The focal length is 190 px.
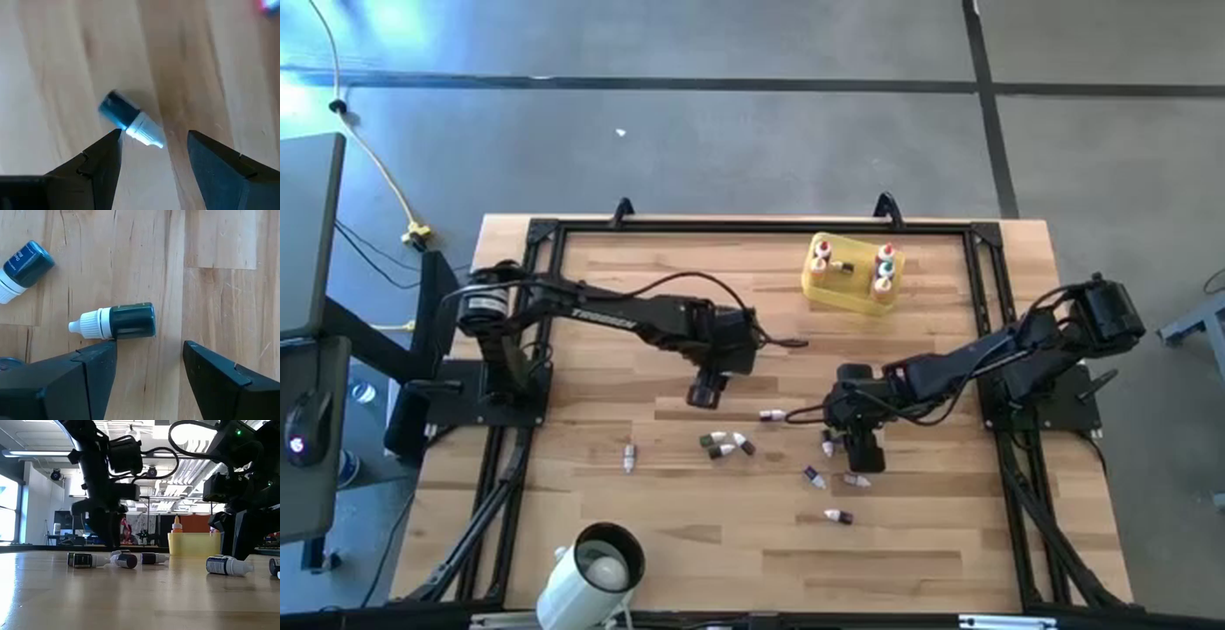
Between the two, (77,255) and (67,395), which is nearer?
(67,395)

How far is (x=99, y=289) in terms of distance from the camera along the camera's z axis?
0.121 metres

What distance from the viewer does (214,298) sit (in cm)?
11.7

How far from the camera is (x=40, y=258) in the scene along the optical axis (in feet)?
0.357

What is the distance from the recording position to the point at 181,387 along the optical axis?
0.365ft

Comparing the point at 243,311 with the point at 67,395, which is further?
the point at 243,311

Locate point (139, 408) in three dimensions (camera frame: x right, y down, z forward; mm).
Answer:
(0, 55, 111)

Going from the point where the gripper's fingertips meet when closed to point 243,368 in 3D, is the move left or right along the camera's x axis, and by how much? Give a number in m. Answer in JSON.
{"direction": "right", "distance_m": 0.031}

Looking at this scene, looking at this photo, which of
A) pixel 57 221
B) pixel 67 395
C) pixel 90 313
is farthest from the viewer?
pixel 57 221

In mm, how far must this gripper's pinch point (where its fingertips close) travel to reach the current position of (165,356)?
11

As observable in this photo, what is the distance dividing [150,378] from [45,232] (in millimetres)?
120

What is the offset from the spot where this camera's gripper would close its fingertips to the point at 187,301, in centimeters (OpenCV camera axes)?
(2.1, -2.7, 0.8)

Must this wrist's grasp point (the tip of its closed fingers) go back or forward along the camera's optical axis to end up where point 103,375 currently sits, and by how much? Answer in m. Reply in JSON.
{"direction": "back", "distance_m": 0.034}

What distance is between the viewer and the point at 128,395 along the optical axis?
11.2 cm

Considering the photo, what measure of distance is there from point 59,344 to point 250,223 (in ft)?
0.473

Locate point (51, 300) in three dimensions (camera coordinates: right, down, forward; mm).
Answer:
(-58, -9, 122)

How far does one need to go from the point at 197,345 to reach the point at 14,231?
0.143 m

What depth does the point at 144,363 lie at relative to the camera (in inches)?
4.50

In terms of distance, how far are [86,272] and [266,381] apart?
0.361ft

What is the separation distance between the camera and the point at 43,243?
0.128m

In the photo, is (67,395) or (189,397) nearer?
(67,395)

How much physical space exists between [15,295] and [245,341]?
0.142 metres

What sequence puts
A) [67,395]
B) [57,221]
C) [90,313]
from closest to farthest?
[67,395]
[90,313]
[57,221]

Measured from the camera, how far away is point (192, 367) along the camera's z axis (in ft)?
0.304

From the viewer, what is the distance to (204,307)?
0.382ft

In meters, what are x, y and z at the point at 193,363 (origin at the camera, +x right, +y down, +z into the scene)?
(0.025, 0.023, 0.091)

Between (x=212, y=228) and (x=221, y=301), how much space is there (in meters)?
0.048
